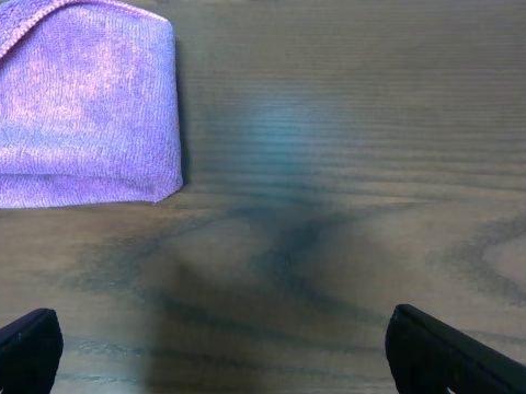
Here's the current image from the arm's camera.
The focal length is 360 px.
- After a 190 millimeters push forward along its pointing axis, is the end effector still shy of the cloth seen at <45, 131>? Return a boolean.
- False
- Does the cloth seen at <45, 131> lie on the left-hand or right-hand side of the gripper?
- Left, I think.
